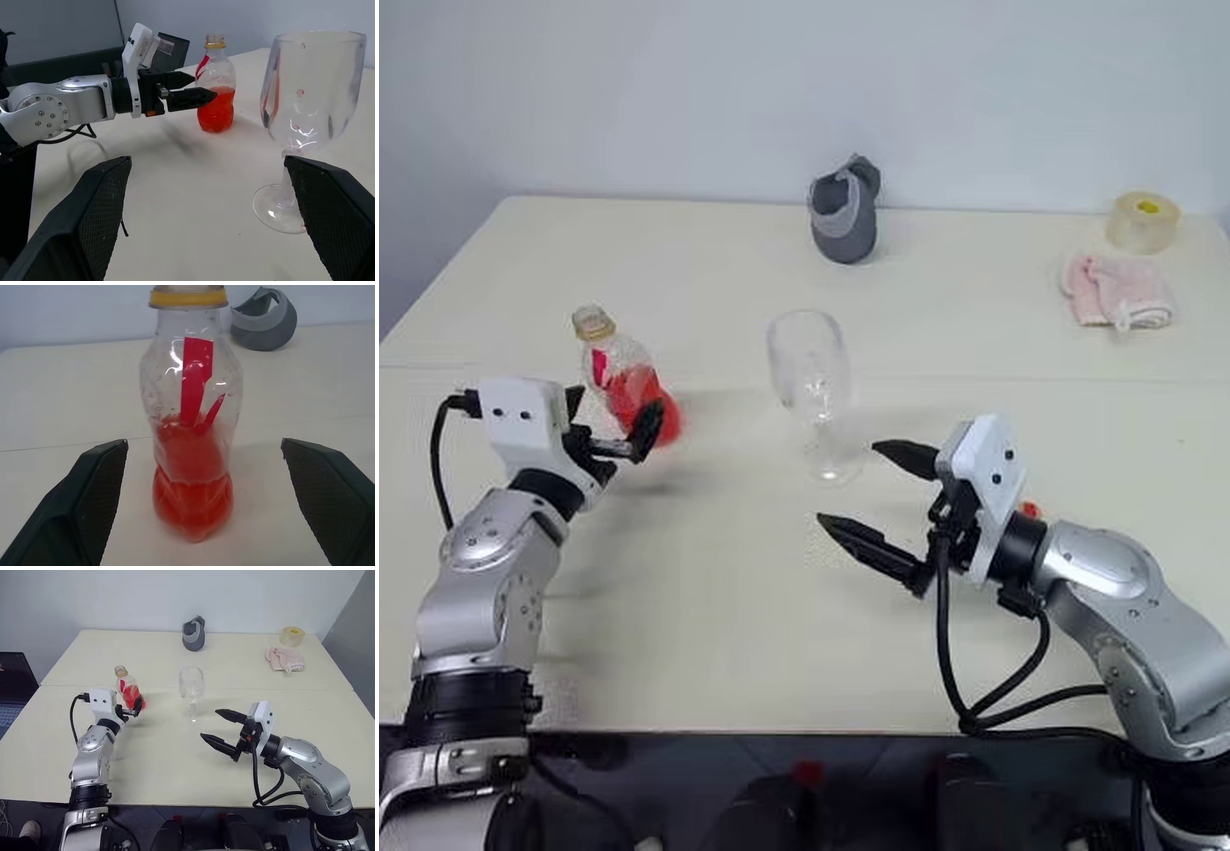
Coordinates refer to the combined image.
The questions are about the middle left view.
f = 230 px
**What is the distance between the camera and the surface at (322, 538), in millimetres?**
74

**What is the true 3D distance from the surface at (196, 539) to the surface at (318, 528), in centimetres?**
11

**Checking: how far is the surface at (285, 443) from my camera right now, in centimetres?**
10

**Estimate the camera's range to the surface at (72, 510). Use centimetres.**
6

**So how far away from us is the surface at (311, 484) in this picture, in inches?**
3

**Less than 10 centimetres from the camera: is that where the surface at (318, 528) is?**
Yes.

